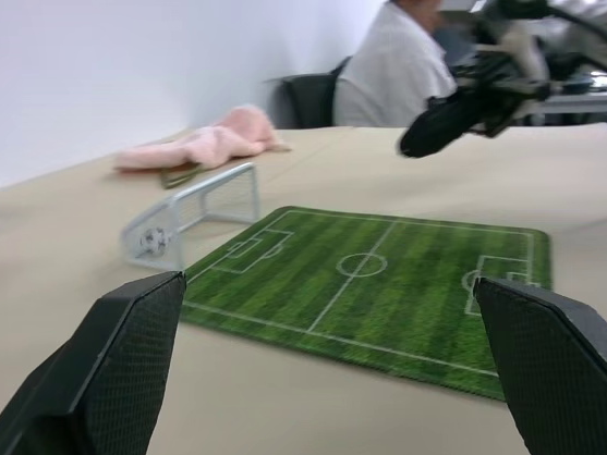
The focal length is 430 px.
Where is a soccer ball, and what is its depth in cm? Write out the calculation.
Pixel: (154, 240)
Edges: (149, 253), (161, 228)
Apparent size = sqrt((161 - 149)^2 + (253 - 228)^2) = 28 px
Physical size: about 2.3 cm
Distance = focal length * physical size / apparent size = 430 * 2.3 / 28 = 35.3 cm
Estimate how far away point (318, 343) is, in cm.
22.1
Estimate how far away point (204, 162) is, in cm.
60.4
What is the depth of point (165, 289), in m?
0.088
